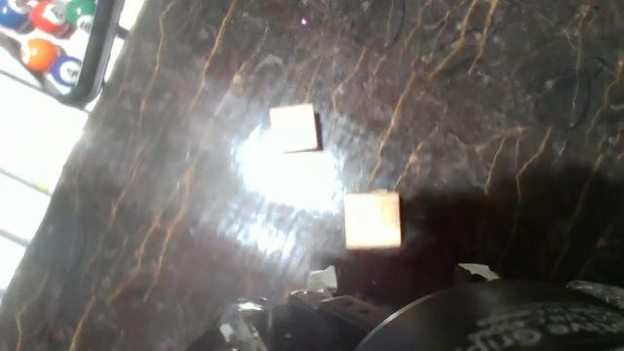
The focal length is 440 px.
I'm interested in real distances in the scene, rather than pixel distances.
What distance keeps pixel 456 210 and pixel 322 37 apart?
0.536 feet

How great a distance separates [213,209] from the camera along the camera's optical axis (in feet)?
1.10

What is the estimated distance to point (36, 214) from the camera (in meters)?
0.34

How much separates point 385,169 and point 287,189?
0.08 metres

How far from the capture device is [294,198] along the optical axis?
0.33 m

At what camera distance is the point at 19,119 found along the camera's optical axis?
0.35m

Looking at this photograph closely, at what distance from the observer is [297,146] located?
304 millimetres

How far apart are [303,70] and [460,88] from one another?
4.63 inches

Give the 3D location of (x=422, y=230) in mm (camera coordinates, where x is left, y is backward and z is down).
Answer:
(-77, -327, 39)

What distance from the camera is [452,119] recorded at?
12.88 inches

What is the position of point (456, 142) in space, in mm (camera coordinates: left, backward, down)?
(-102, -327, -26)

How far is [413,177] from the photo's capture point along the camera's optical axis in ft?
1.08

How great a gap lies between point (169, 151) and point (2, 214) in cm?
14.4

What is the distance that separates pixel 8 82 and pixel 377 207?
12.38 inches

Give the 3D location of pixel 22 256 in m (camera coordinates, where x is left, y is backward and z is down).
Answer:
(0.230, -0.344, 0.061)

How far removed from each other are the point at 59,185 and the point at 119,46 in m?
0.12

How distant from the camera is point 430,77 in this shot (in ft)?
1.08

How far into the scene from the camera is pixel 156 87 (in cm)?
34.0
